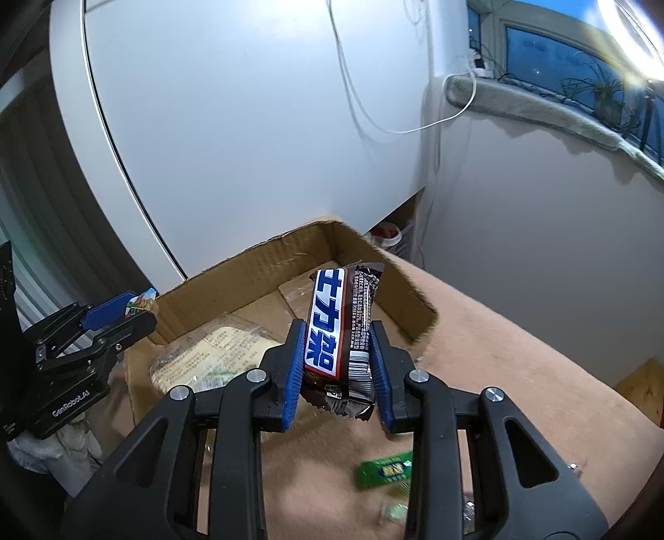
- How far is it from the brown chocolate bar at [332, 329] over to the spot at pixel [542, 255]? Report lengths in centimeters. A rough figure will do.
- 65cm
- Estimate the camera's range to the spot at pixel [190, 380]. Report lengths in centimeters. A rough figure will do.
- 14cm
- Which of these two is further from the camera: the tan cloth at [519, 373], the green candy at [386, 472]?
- the tan cloth
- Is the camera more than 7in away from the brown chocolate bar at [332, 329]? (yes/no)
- no
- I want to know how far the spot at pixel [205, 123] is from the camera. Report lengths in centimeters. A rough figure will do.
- 22cm
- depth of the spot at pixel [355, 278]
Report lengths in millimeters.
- 124mm
